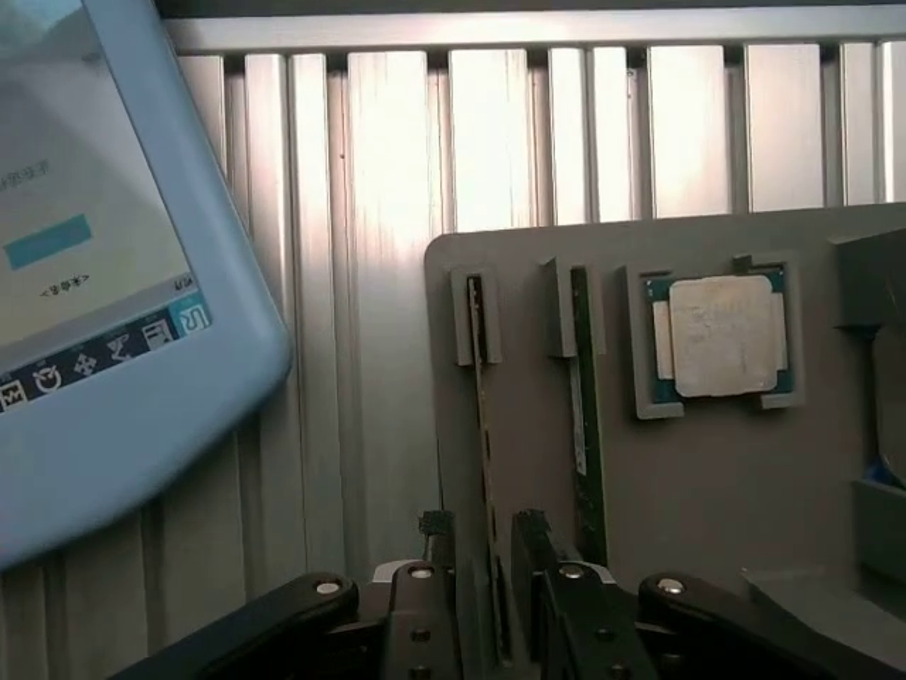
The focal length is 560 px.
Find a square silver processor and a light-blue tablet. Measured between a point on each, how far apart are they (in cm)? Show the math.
Square silver processor: at (722, 315), depth ≈ 20.2 cm
Light-blue tablet: at (143, 333), depth ≈ 18.2 cm
Gap in the image plane ≈ 20.0 cm
Depth gap = 20.2 − 18.2 = 2.0 cm
Distance = √(gap in the image plane² + depth gap²) = √(20.0² + 2.0²) = 20.1 cm
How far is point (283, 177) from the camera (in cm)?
22.0
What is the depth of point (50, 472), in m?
0.177
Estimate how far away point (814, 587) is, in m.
0.208
